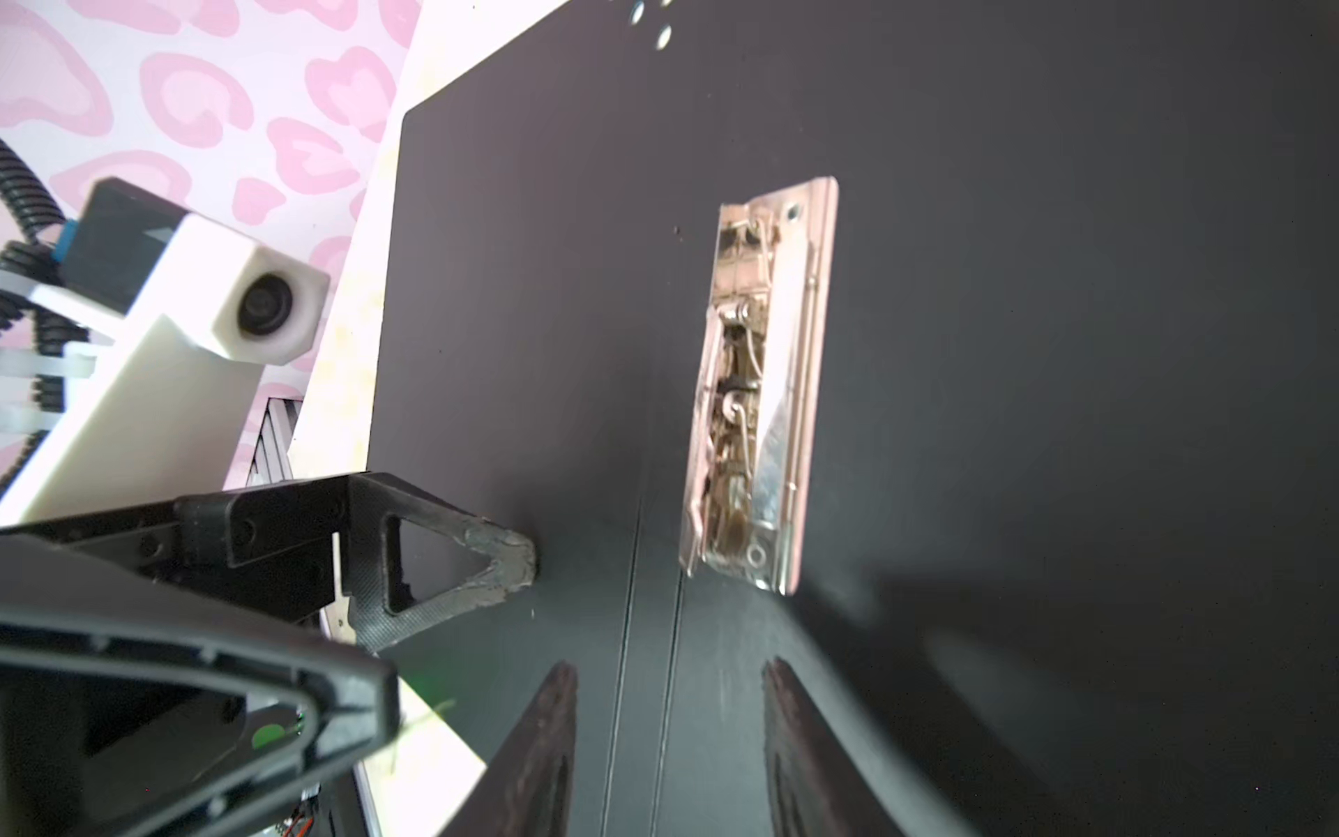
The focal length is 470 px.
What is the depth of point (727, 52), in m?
0.145
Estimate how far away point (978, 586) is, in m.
0.095
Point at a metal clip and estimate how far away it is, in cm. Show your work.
Location: (750, 446)
Edge pixels: (737, 576), (777, 192)
Span in pixels = sqrt((777 - 737)^2 + (576 - 192)^2) = 386 px
True span: about 9.9 cm
Depth = focal length * true span / span in pixels = 470 * 9.9 / 386 = 12.1 cm
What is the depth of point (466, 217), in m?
0.242
